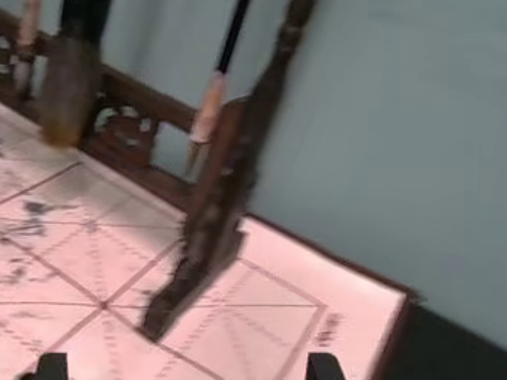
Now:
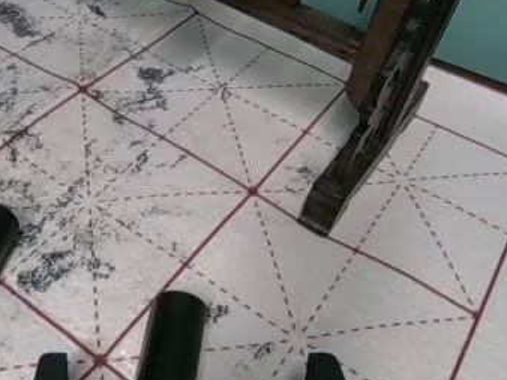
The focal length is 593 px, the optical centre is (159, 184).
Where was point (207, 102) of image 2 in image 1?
[77, 234]
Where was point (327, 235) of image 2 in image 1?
[158, 342]
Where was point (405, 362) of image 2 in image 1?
out of view
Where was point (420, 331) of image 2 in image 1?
out of view
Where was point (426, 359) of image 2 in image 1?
out of view
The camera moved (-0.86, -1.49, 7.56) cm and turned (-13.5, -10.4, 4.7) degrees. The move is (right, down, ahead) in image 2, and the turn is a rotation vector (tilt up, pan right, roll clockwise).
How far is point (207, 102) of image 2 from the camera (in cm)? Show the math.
Same point in image 1: (77, 234)
Lens distortion: small
Corrected for the turn = (77, 234) rotated by (13.5, 10.4, -4.7) degrees = (184, 96)
Shift in x = 184 - 207 = -23 px
Pixels from centre = 184 - 159 = 25 px
Depth = (focal length * move right - pixels from centre * move ahead) / shift = (593 * (-0.86) - 25 * 7.56) / (-23) = (-509.98 - 189) / (-23) = -698.98 / (-23) = 30.4 cm
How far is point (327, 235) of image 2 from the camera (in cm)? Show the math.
Same point in image 1: (158, 342)
Lens distortion: small
Corrected for the turn = (158, 342) rotated by (13.5, 10.4, -4.7) degrees = (273, 195)
Shift in x = 273 - 327 = -54 px
Pixels from centre = 273 - 159 = 114 px
Depth = (focal length * move right - pixels from centre * move ahead) / shift = (593 * (-0.86) - 114 * 7.56) / (-54) = (-509.98 - 861.84) / (-54) = -1371.82 / (-54) = 25.4 cm
